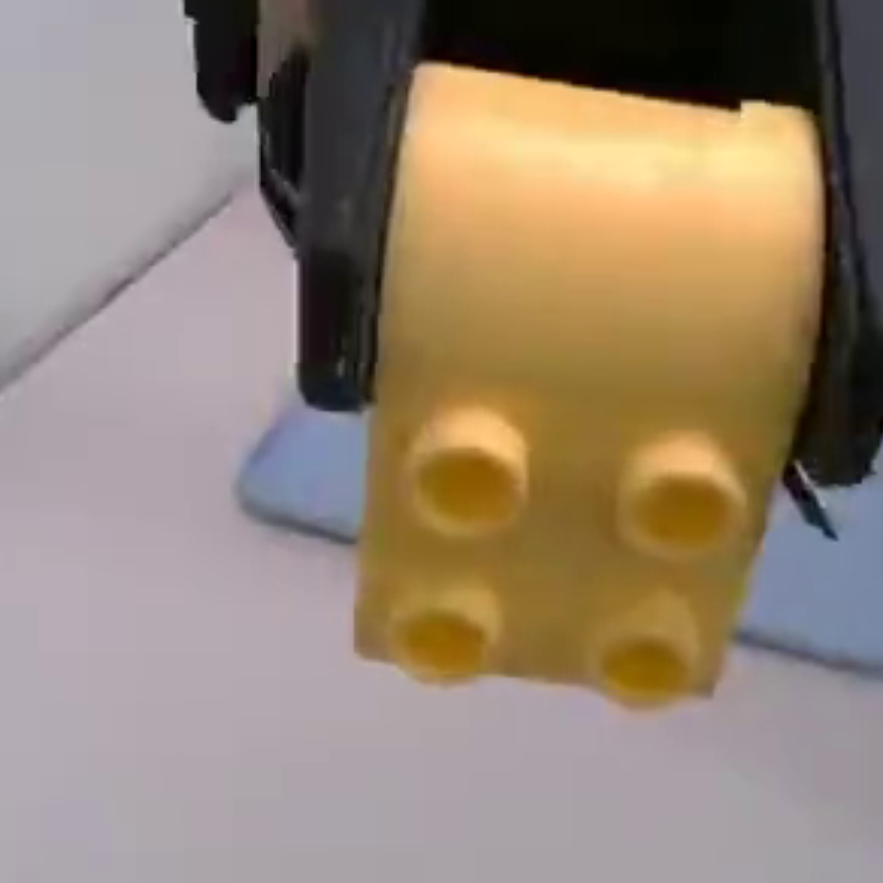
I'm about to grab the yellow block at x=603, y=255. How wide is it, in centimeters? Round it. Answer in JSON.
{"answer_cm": 3}
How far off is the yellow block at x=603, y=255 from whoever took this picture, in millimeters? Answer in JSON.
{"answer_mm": 83}
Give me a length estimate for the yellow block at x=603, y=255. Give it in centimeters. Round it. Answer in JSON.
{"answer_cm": 5}
